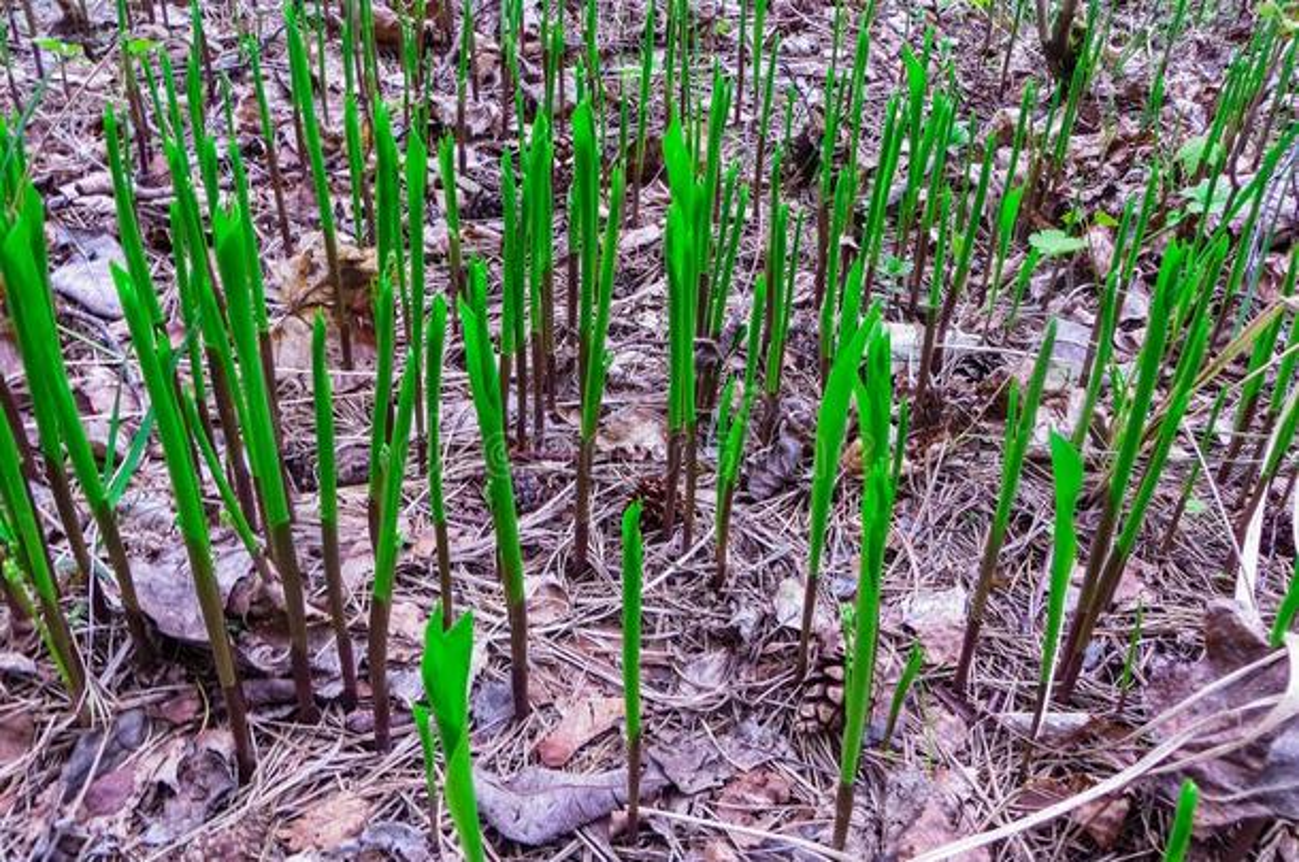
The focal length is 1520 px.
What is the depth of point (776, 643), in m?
0.584
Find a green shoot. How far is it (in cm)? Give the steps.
Pixel: (869, 565)
Endpoints: (840, 846), (882, 326)
Apparent span = sqrt((882 - 840)^2 + (846 - 326)^2) = 522 px
True span ≈ 15.3 cm
Distance from the camera = focal length * true span / apparent span = 1520 * 15.3 / 522 = 44.6 cm
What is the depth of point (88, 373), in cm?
73.7
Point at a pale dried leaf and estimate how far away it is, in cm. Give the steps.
Pixel: (578, 728)
Endpoints: (541, 758), (620, 699)
Apparent span = sqrt((620 - 541)^2 + (758 - 699)^2) = 99 px
True span ≈ 3.5 cm
Distance from the camera = focal length * true span / apparent span = 1520 * 3.5 / 99 = 53.7 cm
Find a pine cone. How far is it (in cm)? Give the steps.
Pixel: (823, 694)
Endpoints: (814, 733), (833, 650)
Apparent span = sqrt((833 - 814)^2 + (733 - 650)^2) = 85 px
True span ≈ 3.1 cm
Distance from the camera = focal length * true span / apparent span = 1520 * 3.1 / 85 = 55.4 cm
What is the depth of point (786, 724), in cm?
55.3
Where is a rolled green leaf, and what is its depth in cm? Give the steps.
Pixel: (495, 469)
Endpoints: (473, 264), (524, 711)
Apparent span = sqrt((524 - 473)^2 + (711 - 264)^2) = 450 px
True span ≈ 13.9 cm
Distance from the camera = focal length * true span / apparent span = 1520 * 13.9 / 450 = 47.0 cm
